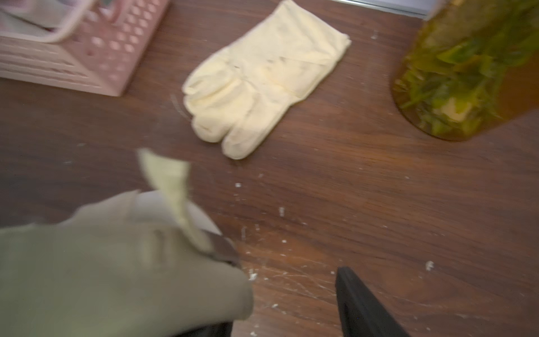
1. If the end effector wanted to touch the cream glove at <264, 73>, how should it shift along each of its own axes?
left 0.022m, then up 0.082m, then forward 0.239m
2. What would it take, sideways and vertically, for the arm to point at the pink basket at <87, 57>?
left 0.211m, then up 0.097m
3. Project the fingertip-to-pink basket vector onto the approach axis: how long is it?
about 0.169m
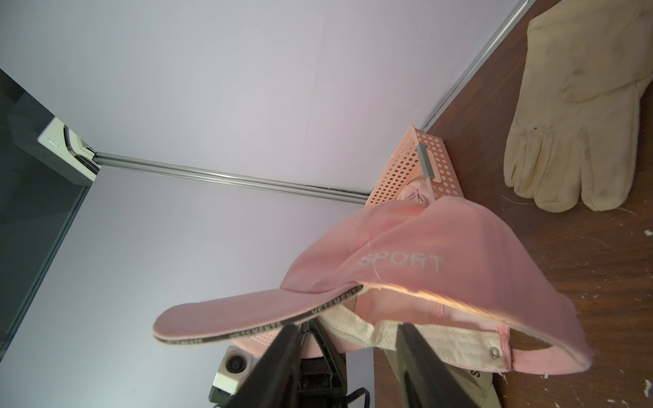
4. If the end effector wanted to touch the cream glove, how should it shift along each of its own axes?
right 0.270m, then up 0.099m, then forward 0.220m
